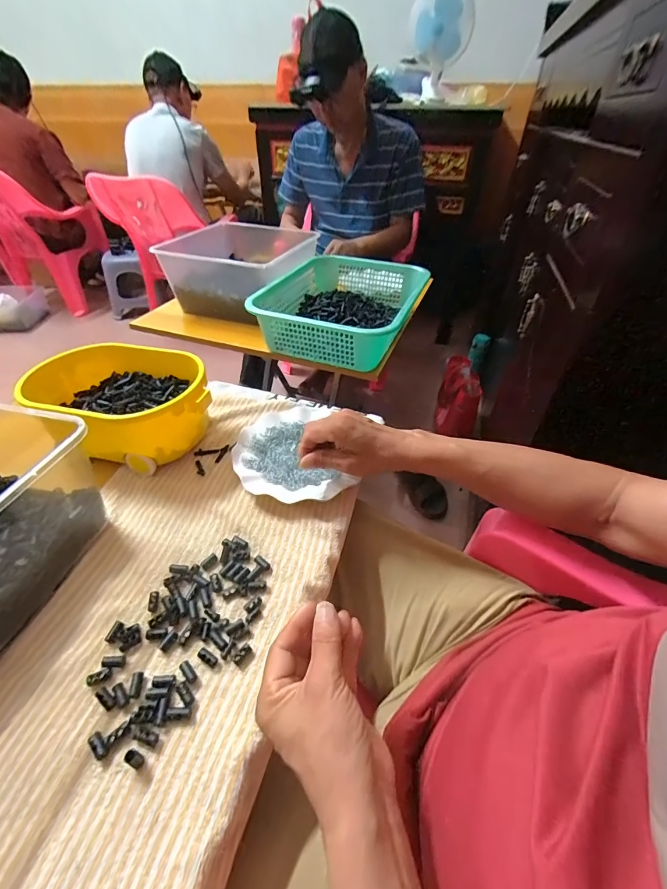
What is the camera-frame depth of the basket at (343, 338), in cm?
81.9
